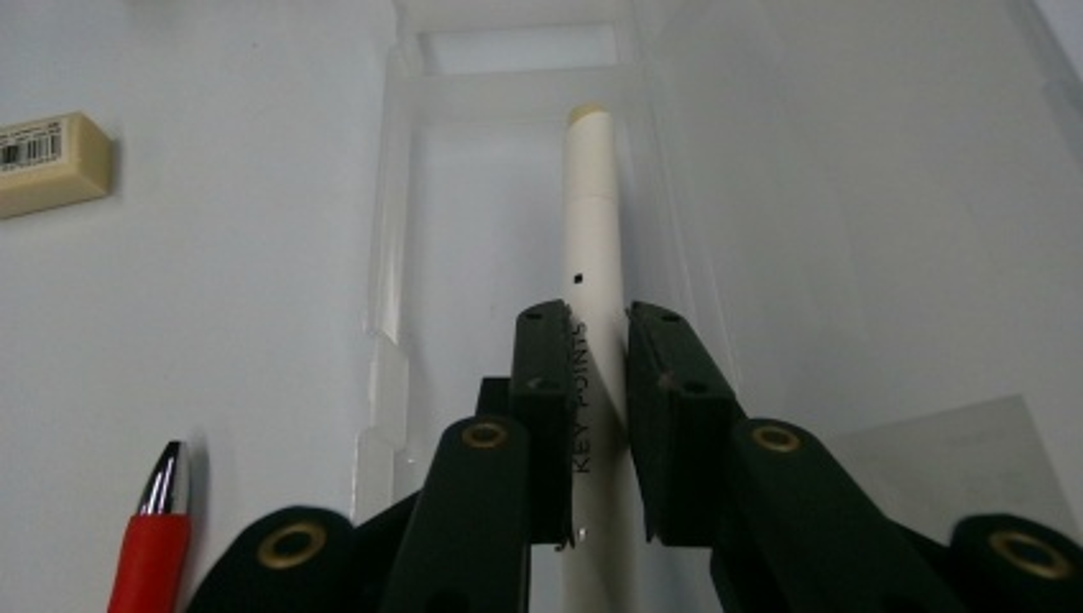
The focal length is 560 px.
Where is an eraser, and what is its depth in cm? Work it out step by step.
Position in the image: (57, 146)
Edges: (44, 121), (61, 206)
Span in pixels = √((61 - 44)² + (206 - 121)²) = 87 px
Real span ≈ 2.4 cm
Depth = focal length · real span / span in pixels = 560 · 2.4 / 87 = 15.4 cm
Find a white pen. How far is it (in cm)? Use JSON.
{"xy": [598, 560], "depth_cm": 7.8}
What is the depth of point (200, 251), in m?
0.155
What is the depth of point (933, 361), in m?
0.138
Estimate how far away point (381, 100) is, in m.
0.176
